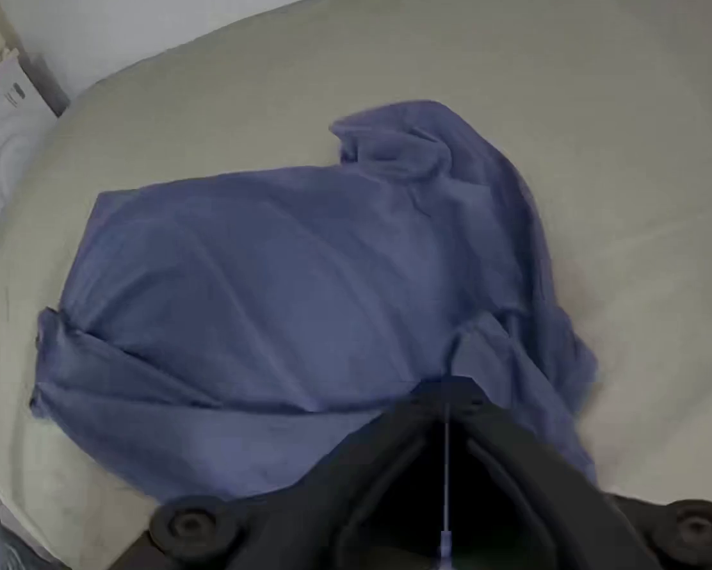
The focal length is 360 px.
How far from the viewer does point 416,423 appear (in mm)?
86

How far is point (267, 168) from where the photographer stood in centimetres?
40.3

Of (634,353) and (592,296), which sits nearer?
(634,353)

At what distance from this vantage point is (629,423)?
186 mm

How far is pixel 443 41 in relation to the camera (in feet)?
1.399

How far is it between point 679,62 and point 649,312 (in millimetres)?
367

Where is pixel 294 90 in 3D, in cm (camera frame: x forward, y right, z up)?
(47.2, -10.1, 27.0)

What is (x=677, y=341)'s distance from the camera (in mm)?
188

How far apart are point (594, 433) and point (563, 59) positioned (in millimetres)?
421

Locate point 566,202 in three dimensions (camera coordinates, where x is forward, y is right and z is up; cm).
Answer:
(26.2, 17.5, 6.6)

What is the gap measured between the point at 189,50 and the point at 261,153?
2.202ft

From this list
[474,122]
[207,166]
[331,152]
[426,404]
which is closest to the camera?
[426,404]

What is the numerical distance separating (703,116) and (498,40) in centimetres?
29.4

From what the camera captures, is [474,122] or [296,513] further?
[474,122]

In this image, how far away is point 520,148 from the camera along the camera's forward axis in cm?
30.0

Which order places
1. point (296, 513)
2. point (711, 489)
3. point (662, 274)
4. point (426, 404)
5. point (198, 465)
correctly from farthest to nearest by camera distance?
point (198, 465) > point (662, 274) > point (711, 489) > point (426, 404) > point (296, 513)

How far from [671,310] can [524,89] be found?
286mm

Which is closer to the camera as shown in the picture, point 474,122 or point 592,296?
point 592,296

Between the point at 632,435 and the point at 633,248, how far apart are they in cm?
14.5

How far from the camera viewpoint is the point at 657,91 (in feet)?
0.870

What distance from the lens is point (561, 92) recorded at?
313 millimetres

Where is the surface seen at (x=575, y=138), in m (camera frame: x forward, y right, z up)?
(0.282, 0.207, 0.138)

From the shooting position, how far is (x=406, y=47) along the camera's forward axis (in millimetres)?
443
